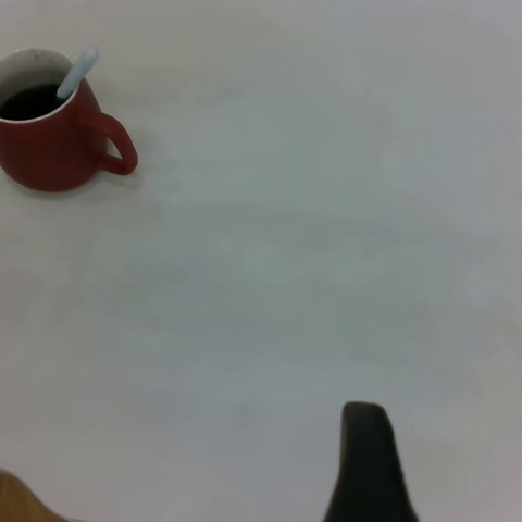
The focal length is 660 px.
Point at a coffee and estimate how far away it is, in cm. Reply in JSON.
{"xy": [34, 102], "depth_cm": 55.2}
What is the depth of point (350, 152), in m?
0.59
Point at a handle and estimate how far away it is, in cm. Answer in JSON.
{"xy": [99, 122], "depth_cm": 52.0}
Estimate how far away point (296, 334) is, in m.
0.50
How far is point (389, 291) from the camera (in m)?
0.52
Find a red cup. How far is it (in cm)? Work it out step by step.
Position in the image: (53, 151)
Opposite edges: (1, 166), (93, 93)
Size in pixels = √((93 − 1)² + (166 − 93)²) = 117 px
Actual size ≈ 9.6 cm
Distance = focal length × actual size ÷ size in pixels = 660 × 9.6 ÷ 117 = 54.2 cm
